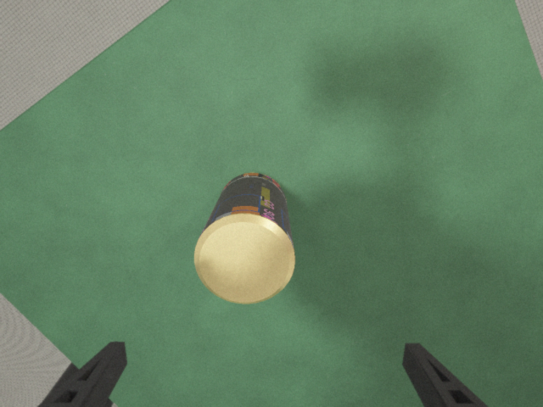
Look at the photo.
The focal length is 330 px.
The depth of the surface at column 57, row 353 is 143.5 cm.
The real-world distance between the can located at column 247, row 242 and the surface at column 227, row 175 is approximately 12.6 cm.
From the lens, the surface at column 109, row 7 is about 102.1 cm away.
